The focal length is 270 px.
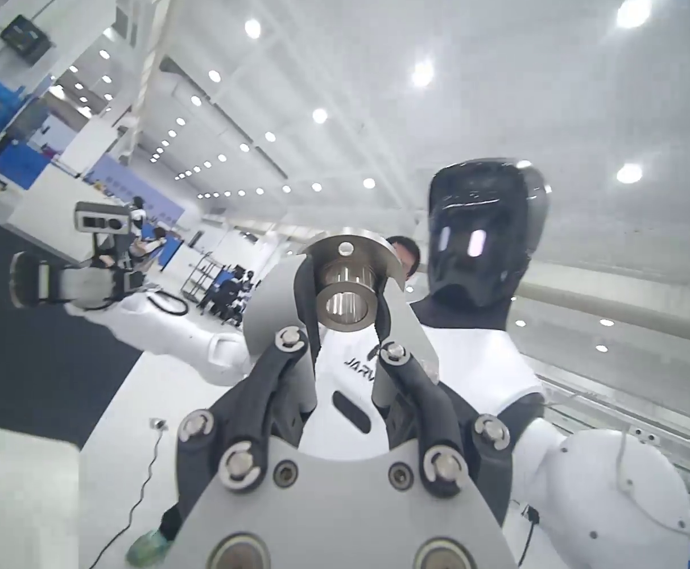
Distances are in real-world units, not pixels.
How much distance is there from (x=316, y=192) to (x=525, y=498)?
917.9 cm

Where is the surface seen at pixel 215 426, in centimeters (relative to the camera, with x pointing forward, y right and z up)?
(6.7, -3.3, -3.6)

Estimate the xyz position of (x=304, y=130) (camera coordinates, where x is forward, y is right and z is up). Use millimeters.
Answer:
(7024, -1074, 4040)

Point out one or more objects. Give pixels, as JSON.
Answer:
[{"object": "bushing", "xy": [347, 291]}]

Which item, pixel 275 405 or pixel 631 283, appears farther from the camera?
pixel 631 283

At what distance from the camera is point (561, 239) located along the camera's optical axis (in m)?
6.115

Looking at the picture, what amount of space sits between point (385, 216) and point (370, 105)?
3.074 metres

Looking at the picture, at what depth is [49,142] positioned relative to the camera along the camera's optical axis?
5671mm

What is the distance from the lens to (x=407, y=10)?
4.102 m

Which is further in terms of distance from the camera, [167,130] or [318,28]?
[167,130]

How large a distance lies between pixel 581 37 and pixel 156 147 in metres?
10.906

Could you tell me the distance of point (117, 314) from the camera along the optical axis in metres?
0.450

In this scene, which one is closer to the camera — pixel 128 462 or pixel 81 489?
pixel 81 489

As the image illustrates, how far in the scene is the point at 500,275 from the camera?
390 millimetres

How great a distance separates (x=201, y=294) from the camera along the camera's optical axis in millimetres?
6387

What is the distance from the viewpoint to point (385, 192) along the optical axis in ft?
24.632

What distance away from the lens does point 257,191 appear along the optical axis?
908.5 cm

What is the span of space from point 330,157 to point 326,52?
2.458 meters
